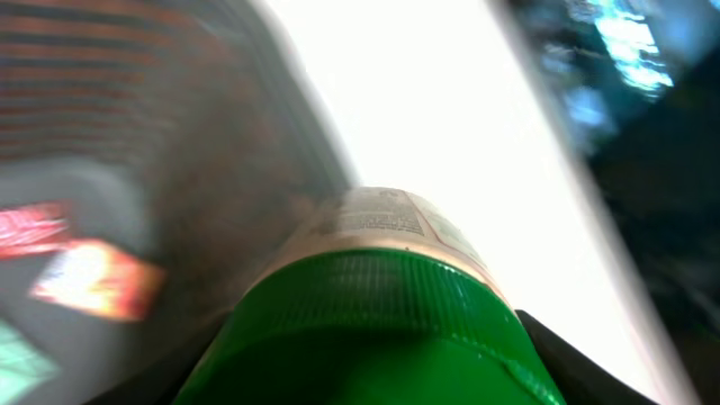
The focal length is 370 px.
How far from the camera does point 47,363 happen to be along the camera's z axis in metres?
0.294

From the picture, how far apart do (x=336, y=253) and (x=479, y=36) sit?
1.695 ft

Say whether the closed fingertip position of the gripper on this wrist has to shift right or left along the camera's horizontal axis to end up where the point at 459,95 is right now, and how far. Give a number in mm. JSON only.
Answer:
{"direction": "right", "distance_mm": 143}

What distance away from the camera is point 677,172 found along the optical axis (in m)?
0.492

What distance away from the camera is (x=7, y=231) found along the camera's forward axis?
0.953 feet

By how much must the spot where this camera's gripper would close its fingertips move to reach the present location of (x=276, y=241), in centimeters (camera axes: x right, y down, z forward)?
(-7.1, -0.2, 21.1)

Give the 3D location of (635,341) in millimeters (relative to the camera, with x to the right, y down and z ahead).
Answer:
(423, 214, 560)

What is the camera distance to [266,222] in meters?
0.304

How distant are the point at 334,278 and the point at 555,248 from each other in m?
0.581

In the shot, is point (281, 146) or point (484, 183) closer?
point (281, 146)

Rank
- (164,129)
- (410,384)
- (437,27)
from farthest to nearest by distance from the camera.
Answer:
(437,27) > (164,129) > (410,384)

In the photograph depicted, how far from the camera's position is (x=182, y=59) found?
0.268 metres

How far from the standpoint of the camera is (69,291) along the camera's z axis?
0.313 metres

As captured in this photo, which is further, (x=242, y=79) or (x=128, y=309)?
(x=128, y=309)

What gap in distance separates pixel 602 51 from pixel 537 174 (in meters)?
0.179

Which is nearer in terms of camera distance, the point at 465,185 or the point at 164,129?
the point at 164,129

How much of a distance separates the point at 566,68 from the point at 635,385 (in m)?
0.515

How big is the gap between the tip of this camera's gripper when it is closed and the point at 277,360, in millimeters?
42

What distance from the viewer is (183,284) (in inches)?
15.12

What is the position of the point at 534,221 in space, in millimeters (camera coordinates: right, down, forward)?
(264, 27, 556)

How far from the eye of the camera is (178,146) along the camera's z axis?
31.4cm

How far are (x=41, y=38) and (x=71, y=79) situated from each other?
0.048 m

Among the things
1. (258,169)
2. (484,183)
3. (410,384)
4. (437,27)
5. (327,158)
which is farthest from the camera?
(484,183)

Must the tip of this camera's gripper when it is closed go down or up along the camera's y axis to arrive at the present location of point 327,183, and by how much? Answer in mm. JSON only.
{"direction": "up", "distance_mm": 48}

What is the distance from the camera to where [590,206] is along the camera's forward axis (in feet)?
1.728

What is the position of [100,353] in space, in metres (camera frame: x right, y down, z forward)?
(-0.232, 0.133, 0.320)

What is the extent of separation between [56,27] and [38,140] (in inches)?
5.29
